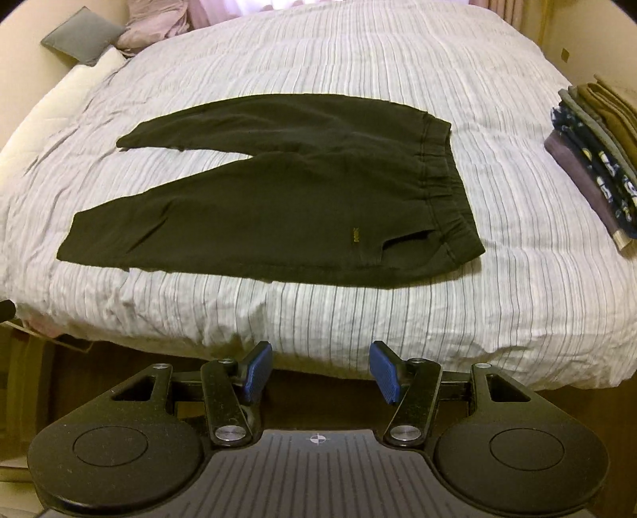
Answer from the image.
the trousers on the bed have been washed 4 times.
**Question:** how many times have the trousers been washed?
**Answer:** they've been washed 4 times.

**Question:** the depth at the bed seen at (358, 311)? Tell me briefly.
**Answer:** Estimated at 13.8 inches.

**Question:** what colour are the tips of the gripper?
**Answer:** the gripper tips are blue.

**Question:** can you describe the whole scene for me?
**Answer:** a pair of dark trousers is laid flat on a bed with a pale striped cover, and a stack of folded fabric sits at the right edge. some cushions are at the far left corner, and a black two-sided gripper with blue tips is at the bottom of the view.

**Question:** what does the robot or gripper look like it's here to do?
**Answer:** it looks like it's about to fold the clothing laid out on the bed.

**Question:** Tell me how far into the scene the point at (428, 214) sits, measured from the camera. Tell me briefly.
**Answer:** That's 14.7 inches.

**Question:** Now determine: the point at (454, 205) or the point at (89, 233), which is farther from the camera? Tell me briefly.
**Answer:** That would be the point at (89, 233).

